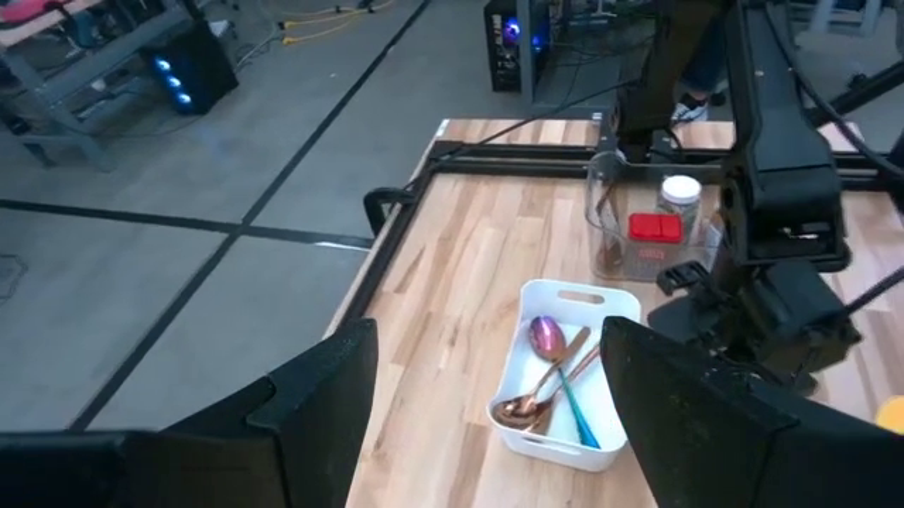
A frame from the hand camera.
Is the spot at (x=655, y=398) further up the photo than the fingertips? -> No.
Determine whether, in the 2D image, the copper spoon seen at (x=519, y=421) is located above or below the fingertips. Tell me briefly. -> The copper spoon seen at (x=519, y=421) appears below the fingertips in the 2D image.
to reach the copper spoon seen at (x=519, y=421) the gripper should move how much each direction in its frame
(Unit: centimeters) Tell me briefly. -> I'd say 5.6 cm right, 26.8 cm down and 29.5 cm forward.
